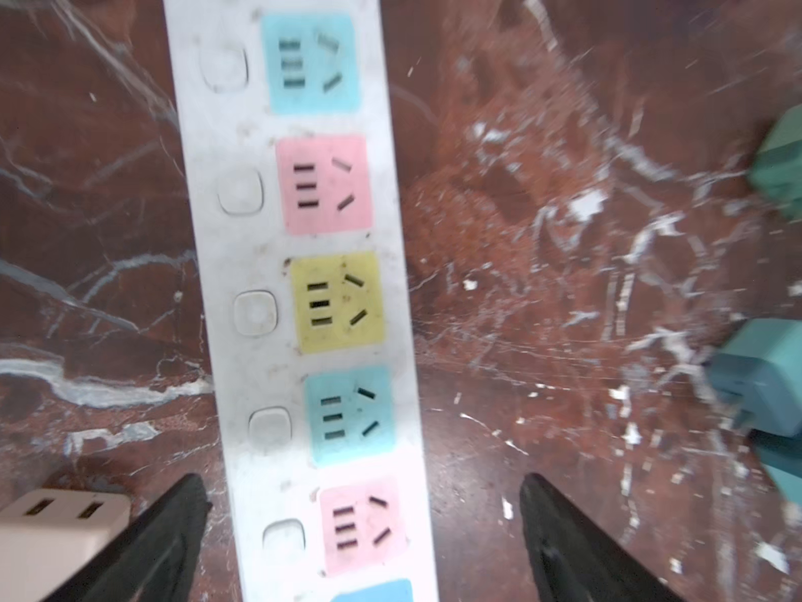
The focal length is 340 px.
(1) To decrease the gap between the long white power strip and the beige cube plug by moving only the long white power strip, do I sweep it right or left in the image?
Solution: Left.
(2) Does nudging the beige cube plug toward the left edge of the picture mean closing in on the long white power strip sideways?
Solution: No.
(3) Cropping in from just one edge, from which edge, top or bottom, would the beige cube plug survive longer than the long white power strip?
Solution: Top.
